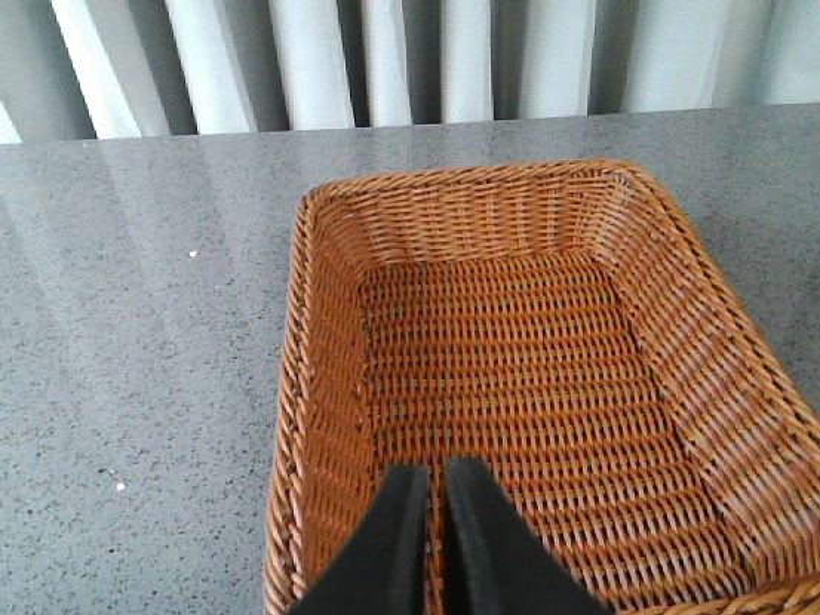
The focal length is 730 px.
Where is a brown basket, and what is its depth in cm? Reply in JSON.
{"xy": [534, 317], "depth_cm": 46.0}
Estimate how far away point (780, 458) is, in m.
0.330
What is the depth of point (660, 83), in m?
0.692
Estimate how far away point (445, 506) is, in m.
0.102
